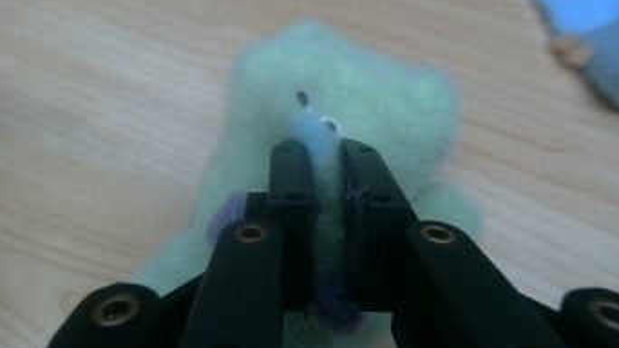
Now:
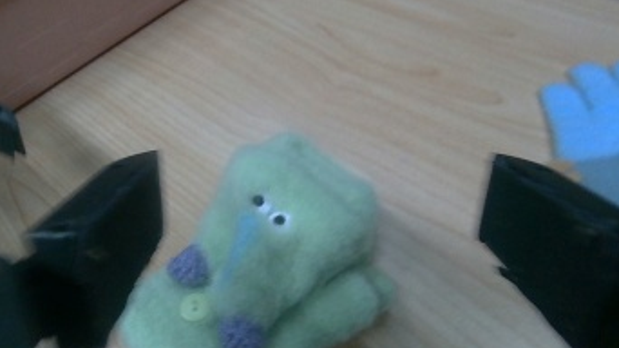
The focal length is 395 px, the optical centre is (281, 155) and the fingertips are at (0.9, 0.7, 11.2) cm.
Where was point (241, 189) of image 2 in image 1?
[279, 86]
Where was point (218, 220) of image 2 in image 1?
[253, 147]
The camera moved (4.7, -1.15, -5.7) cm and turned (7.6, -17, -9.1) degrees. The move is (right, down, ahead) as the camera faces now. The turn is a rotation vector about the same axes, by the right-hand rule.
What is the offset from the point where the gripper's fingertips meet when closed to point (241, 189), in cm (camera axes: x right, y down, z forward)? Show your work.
Match in image 1: (279, 86)
Lens distortion: small
Corrected for the turn = (279, 86) rotated by (-7.6, 17, 9.1) degrees = (406, 147)
Disparity in x = 406 - 241 = 165 px
Pixels from centre = 406 - 281 = 125 px
Depth = (focal length * move right - pixels from centre * move ahead) / disparity = (395 * 4.7 - 125 * (-5.7)) / 165 = (1856.5 - (-712.5)) / 165 = 2569 / 165 = 15.6 cm
Right of the camera = (x - centre x) * depth / focal length = (241 - 281) * 15.6 / 395 = -1.6 cm
Down from the camera = (y - centre y) * depth / focal length = (189 - 155) * 15.6 / 395 = 1.3 cm
From the fingertips = (right, down, depth) - fingertips = (-1.6, 1.3, 15.6) - (0.9, 0.7, 11.2) = (-2.5, 0.6, 4.4) cm
Would closing now pinch that exact spot? no
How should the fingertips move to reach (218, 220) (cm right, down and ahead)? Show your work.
Match in image 1: (253, 147)
Lens distortion: small
Corrected for the turn = (253, 147) rotated by (-7.6, 17, 9.1) degrees = (369, 205)
Disparity in x = 369 - 218 = 151 px
Pixels from centre = 369 - 281 = 88 px
Depth = (focal length * move right - pixels from centre * move ahead) / disparity = (395 * 4.7 - 88 * (-5.7)) / 151 = (1856.5 - (-501.6)) / 151 = 2358.1 / 151 = 15.6 cm
Right of the camera = (x - centre x) * depth / focal length = (218 - 281) * 15.6 / 395 = -2.5 cm
Down from the camera = (y - centre y) * depth / focal length = (220 - 155) * 15.6 / 395 = 2.6 cm
From the fingertips = (right, down, depth) - fingertips = (-2.5, 2.6, 15.6) - (0.9, 0.7, 11.2) = (-3.4, 1.9, 4.4) cm
Would closing now pinch that exact spot? no
